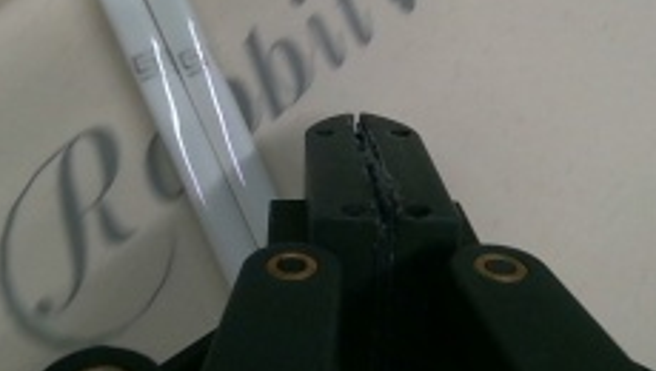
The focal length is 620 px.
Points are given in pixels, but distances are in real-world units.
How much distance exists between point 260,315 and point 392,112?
0.07m

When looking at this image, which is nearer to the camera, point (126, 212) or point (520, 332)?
point (520, 332)

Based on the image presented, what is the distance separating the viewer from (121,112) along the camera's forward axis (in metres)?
0.12

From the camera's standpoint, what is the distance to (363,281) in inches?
3.00

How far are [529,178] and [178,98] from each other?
7.1 cm

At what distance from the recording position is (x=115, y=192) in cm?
11.2

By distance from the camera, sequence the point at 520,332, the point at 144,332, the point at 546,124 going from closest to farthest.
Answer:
the point at 520,332, the point at 144,332, the point at 546,124

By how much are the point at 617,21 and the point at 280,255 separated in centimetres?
10.6

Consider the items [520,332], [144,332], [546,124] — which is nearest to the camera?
[520,332]

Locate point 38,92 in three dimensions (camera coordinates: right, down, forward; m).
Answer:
(-0.055, -0.018, 0.114)

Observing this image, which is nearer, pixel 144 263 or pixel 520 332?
pixel 520 332

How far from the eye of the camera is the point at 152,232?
0.367 feet

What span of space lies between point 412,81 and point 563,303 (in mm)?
70

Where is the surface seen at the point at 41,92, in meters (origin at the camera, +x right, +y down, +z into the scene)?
(-0.055, -0.018, 0.114)

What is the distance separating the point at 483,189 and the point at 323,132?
40mm

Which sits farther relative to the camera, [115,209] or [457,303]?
[115,209]

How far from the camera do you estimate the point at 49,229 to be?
10.9 cm

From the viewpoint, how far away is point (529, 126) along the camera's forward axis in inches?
5.05

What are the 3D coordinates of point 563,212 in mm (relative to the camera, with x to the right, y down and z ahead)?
(46, 5, 125)

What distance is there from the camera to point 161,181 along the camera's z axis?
0.374ft

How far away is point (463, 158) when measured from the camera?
0.408ft

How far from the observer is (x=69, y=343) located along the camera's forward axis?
0.10m

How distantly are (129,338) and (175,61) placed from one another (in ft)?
0.17
